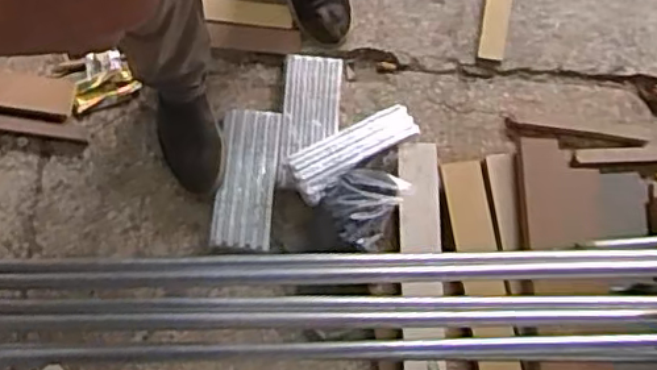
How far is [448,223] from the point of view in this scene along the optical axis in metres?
1.190

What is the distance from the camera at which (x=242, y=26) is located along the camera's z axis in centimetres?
126.5

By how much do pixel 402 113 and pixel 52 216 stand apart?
0.589 meters

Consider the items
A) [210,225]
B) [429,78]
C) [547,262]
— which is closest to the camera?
[547,262]

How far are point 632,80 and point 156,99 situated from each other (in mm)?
823

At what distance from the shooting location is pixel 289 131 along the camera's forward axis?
120.0 centimetres

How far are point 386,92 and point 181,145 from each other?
1.192 ft

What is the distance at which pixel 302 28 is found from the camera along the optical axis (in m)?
1.259

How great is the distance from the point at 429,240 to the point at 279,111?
0.319 meters

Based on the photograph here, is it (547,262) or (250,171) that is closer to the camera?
(547,262)

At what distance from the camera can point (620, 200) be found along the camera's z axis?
123.8 centimetres

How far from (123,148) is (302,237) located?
0.329 meters

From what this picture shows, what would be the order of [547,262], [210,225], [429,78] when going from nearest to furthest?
[547,262] < [210,225] < [429,78]

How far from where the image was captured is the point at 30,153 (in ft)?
3.857

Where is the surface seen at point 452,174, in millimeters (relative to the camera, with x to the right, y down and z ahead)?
(198, -17, 1227)

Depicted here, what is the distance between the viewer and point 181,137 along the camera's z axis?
1.147 meters

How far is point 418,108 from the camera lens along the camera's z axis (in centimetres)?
127.6

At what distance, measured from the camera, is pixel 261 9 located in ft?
4.153

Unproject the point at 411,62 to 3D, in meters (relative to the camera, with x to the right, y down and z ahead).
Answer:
(0.140, -0.209, 1.289)

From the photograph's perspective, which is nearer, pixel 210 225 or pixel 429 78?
pixel 210 225

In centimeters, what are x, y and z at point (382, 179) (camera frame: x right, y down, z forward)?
(8.3, -0.8, 117.8)

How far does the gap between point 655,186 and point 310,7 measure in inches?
24.31

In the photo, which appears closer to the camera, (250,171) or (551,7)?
(250,171)
